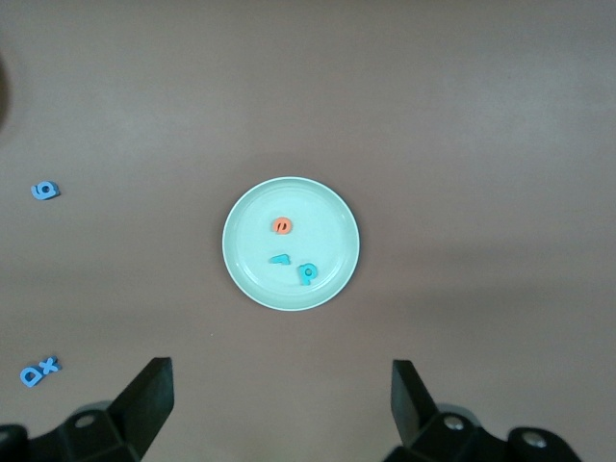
How far apart, point to point, are the point at 217,350 and the green plate at 252,274? Tell me briefly.
Around 14.3 cm, point to point.
How far from the camera would you say the green plate at 252,274 is? Tell me briefly.
56.6 cm or so.
need distance the point at 421,180 to the point at 463,45
Tell me briefly.
~19.7 cm
What's the depth of the point at 12,238 in this frame? Tell me briefly.
About 56.5 cm.
